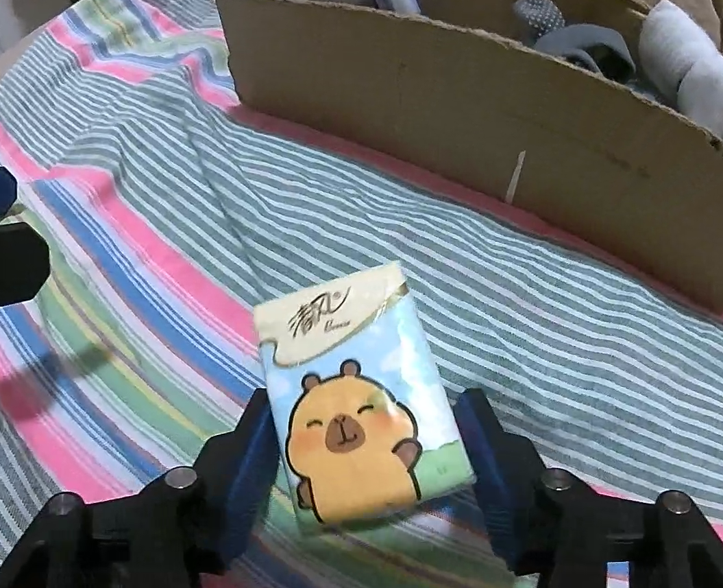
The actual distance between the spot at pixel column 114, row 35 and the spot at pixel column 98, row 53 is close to 2.4 centimeters.
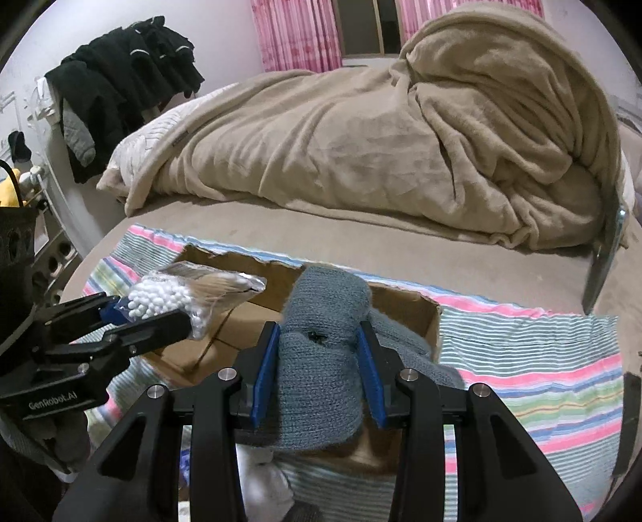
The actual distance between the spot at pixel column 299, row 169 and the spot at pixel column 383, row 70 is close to 37.3 centimeters.
